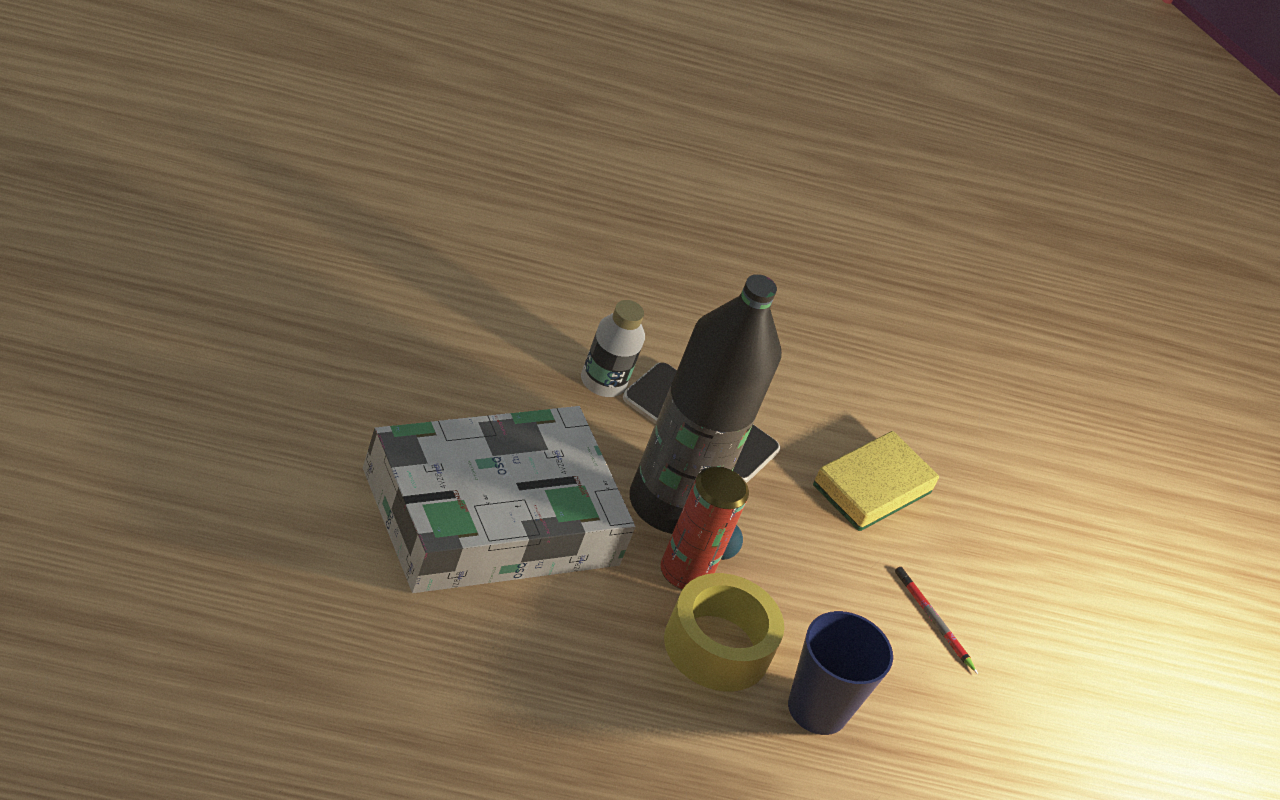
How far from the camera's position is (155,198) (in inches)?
117.29

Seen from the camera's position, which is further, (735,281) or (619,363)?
(735,281)

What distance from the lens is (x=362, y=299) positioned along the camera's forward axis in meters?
2.959

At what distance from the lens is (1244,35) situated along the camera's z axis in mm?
3687

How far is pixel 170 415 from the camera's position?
278.1cm

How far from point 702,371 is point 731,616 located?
0.254m

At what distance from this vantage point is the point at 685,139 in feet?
10.740

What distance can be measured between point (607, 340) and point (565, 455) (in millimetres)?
162

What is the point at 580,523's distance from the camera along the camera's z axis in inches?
108.03

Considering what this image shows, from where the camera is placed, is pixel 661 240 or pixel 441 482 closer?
pixel 441 482

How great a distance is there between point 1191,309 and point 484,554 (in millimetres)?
1021

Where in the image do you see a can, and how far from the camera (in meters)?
[704, 525], 2.732 meters

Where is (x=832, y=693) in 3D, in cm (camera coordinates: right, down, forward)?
(17.9, 27.3, 266.7)

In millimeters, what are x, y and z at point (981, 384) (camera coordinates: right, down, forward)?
(373, -17, 3124)

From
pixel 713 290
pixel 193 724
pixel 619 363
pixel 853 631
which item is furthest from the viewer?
pixel 713 290

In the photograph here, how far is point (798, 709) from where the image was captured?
8.908 feet

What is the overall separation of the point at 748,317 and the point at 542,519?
0.917ft

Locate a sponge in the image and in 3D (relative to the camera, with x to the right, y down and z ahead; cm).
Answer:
[875,480], at (24.2, 8.3, 294.0)

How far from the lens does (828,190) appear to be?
328.0cm
